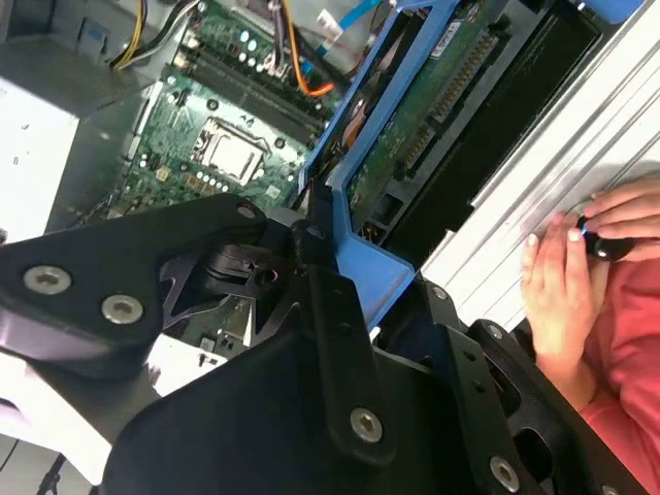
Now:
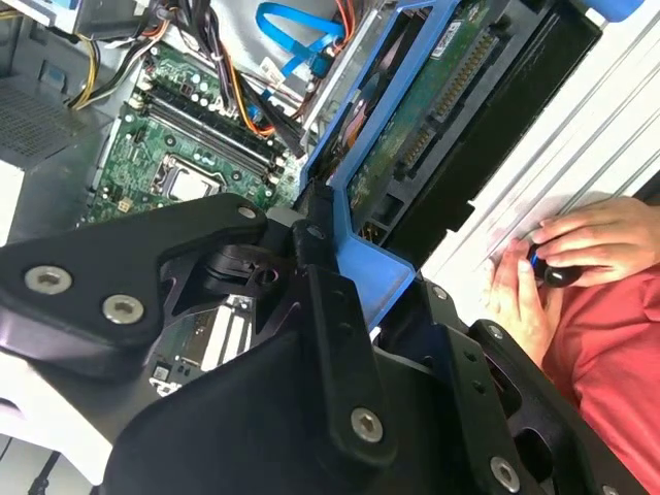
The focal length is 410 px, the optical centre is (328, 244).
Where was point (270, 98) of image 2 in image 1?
[325, 55]
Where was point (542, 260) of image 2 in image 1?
[593, 233]
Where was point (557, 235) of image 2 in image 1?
[609, 208]
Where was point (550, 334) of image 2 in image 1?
[597, 312]
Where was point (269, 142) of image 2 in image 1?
[318, 106]
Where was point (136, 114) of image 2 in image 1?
[180, 75]
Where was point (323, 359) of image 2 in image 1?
on the gripper
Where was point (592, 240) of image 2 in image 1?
[648, 211]
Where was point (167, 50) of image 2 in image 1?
[214, 6]
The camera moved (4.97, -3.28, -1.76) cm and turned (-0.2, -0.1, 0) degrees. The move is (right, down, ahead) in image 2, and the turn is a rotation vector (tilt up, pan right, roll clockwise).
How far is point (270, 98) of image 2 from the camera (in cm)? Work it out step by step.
Same point in image 1: (325, 55)
Lens distortion: small
Corrected for the turn = (325, 55) rotated by (0.2, 0.1, 0) degrees = (326, 53)
Parallax in x = 326 − 270 = 56 px
Pixels from centre = 326 − 328 = -2 px
Depth = (focal length × move right − pixels from centre × move ahead) / parallax = (410 × 4.97 − (-2) × (-1.76)) / 56 = (2037.7 − 3.52) / 56 = 2034.18 / 56 = 36.3 cm
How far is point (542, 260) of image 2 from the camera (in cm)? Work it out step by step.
Same point in image 1: (593, 233)
Lens distortion: small
Corrected for the turn = (593, 233) rotated by (0.2, 0.1, 0) degrees = (594, 232)
Parallax in x = 594 − 542 = 52 px
Pixels from centre = 594 − 328 = 266 px
Depth = (focal length × move right − pixels from centre × move ahead) / parallax = (410 × 4.97 − 266 × (-1.76)) / 52 = (2037.7 − (-468.16)) / 52 = 2505.86 / 52 = 48.2 cm
